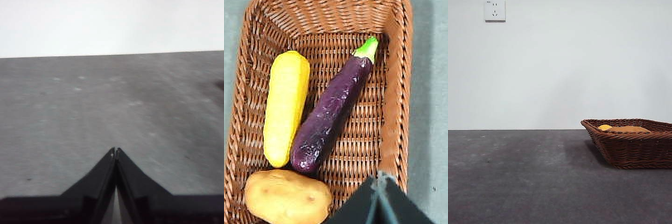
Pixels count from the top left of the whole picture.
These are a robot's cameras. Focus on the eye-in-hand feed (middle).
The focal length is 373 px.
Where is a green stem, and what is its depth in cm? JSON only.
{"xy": [366, 49], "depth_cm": 41.5}
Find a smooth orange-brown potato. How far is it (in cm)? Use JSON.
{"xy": [289, 199], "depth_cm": 37.4}
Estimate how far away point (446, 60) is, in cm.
45.1
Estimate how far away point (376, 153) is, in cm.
43.2
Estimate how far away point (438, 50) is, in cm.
45.5
